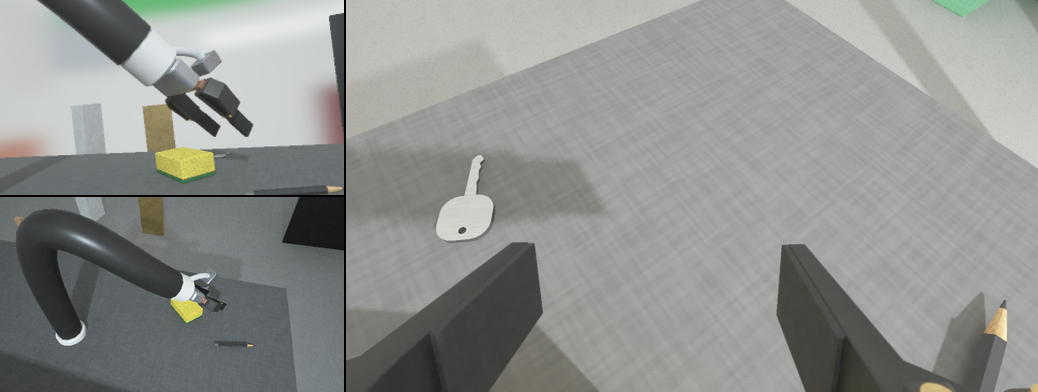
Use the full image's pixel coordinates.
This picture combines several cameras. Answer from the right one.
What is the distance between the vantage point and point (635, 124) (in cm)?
23.4

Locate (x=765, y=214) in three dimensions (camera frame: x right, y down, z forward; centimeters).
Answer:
(4.1, 1.0, 20.3)

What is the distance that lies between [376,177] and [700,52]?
0.223 m

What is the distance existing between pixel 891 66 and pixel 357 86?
7.331 feet

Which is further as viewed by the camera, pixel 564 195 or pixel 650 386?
pixel 564 195

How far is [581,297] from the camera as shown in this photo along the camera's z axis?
173 millimetres

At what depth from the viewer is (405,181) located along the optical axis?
202 mm

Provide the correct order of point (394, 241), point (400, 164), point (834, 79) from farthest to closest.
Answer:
point (834, 79) → point (400, 164) → point (394, 241)

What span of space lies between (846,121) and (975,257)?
0.360ft

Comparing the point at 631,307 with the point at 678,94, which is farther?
the point at 678,94

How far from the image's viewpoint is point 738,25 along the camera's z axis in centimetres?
29.7

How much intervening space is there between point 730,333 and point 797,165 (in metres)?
0.110

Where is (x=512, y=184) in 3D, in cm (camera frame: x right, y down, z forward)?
(-10.3, -0.7, 20.5)

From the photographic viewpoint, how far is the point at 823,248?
7.64 inches

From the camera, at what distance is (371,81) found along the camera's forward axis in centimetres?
141.5

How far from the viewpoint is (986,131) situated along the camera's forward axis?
145.5 cm

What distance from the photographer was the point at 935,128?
246 mm
